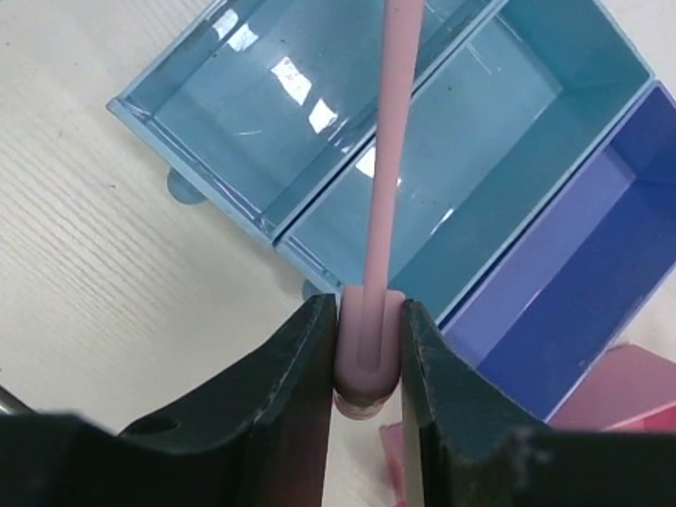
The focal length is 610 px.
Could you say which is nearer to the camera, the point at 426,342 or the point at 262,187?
the point at 426,342

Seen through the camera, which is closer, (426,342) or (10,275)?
(426,342)

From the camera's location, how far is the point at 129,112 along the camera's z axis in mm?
215

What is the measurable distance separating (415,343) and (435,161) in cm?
21.7

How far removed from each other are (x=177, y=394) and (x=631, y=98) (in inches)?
10.08

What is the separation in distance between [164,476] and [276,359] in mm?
69

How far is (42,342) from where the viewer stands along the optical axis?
0.295 m

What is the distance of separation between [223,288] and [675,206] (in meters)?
0.233

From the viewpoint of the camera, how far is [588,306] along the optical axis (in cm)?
30.0

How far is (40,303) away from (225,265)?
0.085 metres

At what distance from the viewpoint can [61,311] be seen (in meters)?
0.294

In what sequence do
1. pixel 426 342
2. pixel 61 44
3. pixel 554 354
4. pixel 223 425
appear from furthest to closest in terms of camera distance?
pixel 554 354 > pixel 61 44 > pixel 426 342 > pixel 223 425

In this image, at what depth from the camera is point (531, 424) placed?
7.0 cm

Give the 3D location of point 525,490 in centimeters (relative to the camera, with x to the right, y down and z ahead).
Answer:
(1.0, 1.2, 3.1)

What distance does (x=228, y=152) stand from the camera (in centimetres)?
29.0

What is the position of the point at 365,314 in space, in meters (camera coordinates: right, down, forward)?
(0.006, 0.013, 0.130)

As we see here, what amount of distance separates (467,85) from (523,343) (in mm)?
140

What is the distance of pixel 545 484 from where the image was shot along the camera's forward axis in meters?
0.031

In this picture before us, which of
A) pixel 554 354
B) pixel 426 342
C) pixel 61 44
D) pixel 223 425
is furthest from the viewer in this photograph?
pixel 554 354

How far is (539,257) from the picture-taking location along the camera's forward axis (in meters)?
0.335

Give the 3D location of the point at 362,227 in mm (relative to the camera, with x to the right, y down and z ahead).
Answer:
(13, -13, 312)

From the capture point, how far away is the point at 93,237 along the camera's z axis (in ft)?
0.955

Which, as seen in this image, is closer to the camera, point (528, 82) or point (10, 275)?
point (10, 275)
